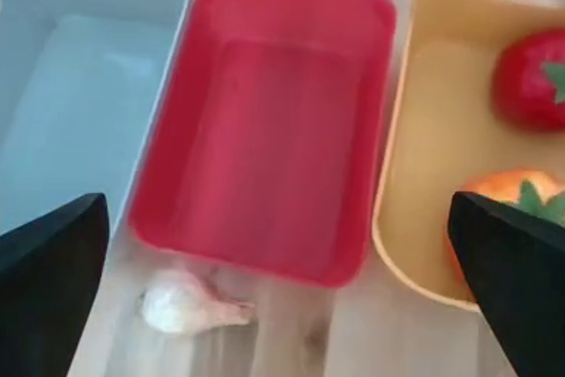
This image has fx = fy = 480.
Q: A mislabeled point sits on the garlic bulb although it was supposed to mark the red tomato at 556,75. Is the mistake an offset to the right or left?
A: Left.
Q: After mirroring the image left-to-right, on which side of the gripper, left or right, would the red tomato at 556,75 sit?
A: Left.
